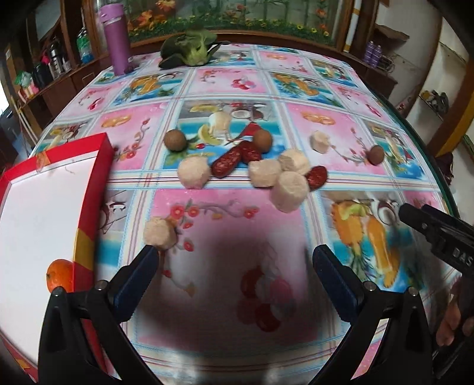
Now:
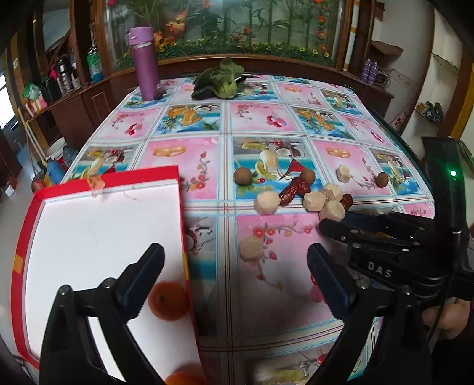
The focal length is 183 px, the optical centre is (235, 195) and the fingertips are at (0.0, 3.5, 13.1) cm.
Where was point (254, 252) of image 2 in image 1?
[155, 237]
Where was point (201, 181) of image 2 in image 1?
[132, 150]
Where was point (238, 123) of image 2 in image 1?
[197, 88]
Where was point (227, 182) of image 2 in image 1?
[160, 150]
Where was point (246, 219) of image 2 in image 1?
[167, 193]
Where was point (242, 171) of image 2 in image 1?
[173, 133]
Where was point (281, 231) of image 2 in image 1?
[208, 212]
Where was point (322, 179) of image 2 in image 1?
[288, 146]
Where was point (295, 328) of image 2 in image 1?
[206, 352]
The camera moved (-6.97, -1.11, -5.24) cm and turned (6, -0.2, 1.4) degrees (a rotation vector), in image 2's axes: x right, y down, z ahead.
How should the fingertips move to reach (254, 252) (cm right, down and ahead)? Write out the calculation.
Match in image 1: (155, 237)
Lens distortion: small
With the camera's turn undone = (155, 237) rotated by (-6, 0.2, -1.4) degrees = (155, 260)
Shift in x = 155 - 254 = -99 px
Pixels from centre = 155 - 235 = -80 px
Depth = (focal length × move right - pixels from centre × move ahead) / shift = (183 × (-6.97) - (-80) × (-5.24)) / (-99) = (-1275.51 - 419.2) / (-99) = -1694.71 / (-99) = 17.1 cm
Right of the camera ≈ 1.9 cm
Down from the camera ≈ 5.6 cm
From the fingertips = (right, down, depth) - fingertips = (1.9, 5.6, 17.1) - (0.0, 3.5, 13.1) = (1.9, 2.1, 4.0) cm
Would closing now pinch that exact spot? no
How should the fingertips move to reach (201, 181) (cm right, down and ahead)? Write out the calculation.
Match in image 1: (132, 150)
Lens distortion: too large to triangulate
Estimated depth ≈ 23.2 cm
Right of the camera = (x - centre x) × depth / focal length = (201 - 235) × 23.2 / 183 = -4.3 cm
Down from the camera = (y - centre y) × depth / focal length = (181 - 195) × 23.2 / 183 = -1.8 cm
From the fingertips = (right, down, depth) - fingertips = (-4.3, -1.8, 23.2) - (0.0, 3.5, 13.1) = (-4.3, -5.3, 10.1) cm
Would closing now pinch that exact spot? no
